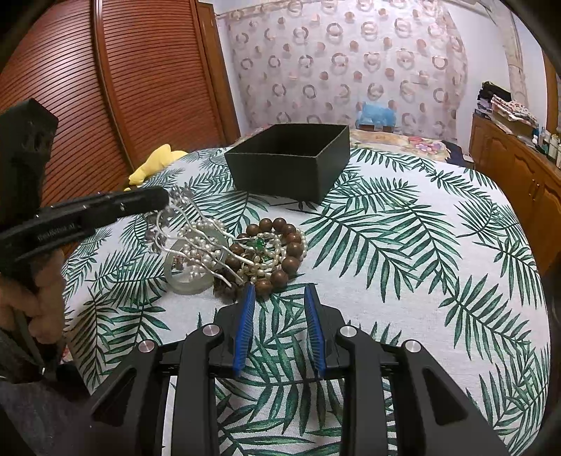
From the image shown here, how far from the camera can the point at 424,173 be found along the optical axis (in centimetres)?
25.4

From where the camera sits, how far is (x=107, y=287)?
0.197m

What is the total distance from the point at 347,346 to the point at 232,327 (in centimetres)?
4.7

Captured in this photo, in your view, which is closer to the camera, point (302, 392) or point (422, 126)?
point (302, 392)

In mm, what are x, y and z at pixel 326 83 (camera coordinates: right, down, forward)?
(444, -1440, 1624)

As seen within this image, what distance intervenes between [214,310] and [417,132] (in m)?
2.175

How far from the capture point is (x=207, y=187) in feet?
1.054

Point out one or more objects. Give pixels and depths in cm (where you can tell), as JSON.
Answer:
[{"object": "small green stone", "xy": [259, 244], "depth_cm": 19.3}, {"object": "brown bead bracelet", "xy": [281, 253]}, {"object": "pale jade bangle", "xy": [191, 277]}, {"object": "silver hairpin", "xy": [182, 225]}, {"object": "yellow plush", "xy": [154, 163], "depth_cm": 66.6}]

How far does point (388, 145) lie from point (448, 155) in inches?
15.29

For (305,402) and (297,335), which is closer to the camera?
(305,402)

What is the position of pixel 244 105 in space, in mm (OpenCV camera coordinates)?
(-390, -1469, 2088)

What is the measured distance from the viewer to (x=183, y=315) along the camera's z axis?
161mm

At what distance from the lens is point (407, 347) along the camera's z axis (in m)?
0.064

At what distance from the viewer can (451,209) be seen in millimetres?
192

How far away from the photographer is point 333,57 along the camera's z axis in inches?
55.87

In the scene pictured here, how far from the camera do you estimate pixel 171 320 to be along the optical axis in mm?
159

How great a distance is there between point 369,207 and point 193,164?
1.225 feet
